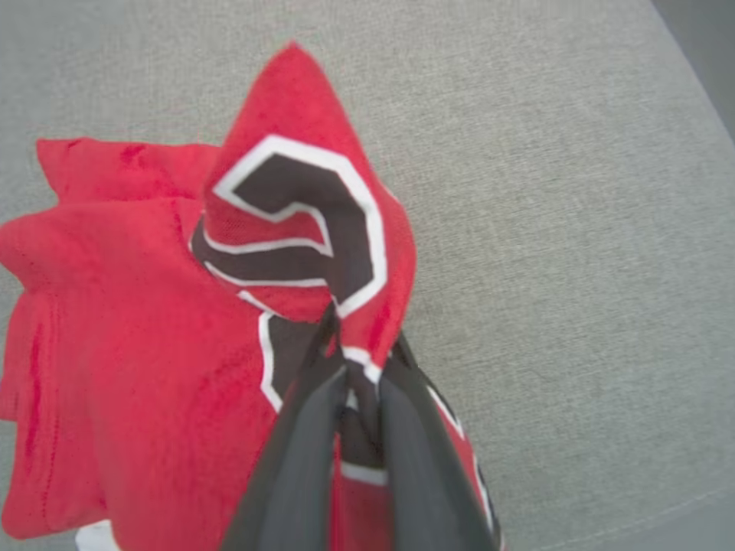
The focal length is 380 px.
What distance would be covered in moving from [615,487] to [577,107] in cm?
19.1

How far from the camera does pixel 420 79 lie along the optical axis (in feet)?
0.69

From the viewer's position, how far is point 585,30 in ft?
0.73

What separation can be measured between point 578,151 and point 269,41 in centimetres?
18.6

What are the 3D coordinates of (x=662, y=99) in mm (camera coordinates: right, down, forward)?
(164, -98, 212)

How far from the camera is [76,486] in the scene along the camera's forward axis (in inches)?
6.60

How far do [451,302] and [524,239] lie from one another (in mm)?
49

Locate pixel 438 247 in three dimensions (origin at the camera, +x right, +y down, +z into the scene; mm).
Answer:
(36, -14, 193)

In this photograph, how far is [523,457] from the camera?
0.17 meters

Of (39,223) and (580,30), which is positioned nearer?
(39,223)

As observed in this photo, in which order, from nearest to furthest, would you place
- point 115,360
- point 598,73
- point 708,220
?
point 115,360
point 708,220
point 598,73

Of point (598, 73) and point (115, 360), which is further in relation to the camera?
point (598, 73)

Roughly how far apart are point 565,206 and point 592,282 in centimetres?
4.0

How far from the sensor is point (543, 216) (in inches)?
7.71

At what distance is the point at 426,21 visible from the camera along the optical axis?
22.1cm

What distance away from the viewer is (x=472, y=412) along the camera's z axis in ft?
0.58

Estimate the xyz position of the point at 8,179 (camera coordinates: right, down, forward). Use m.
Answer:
(-0.211, -0.057, 0.201)

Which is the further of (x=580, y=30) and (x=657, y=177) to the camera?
(x=580, y=30)

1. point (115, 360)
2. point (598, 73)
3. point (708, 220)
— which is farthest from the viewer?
point (598, 73)

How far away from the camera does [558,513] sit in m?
0.17

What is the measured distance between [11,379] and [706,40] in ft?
1.42

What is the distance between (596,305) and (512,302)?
0.04m

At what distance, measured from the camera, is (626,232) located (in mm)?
194
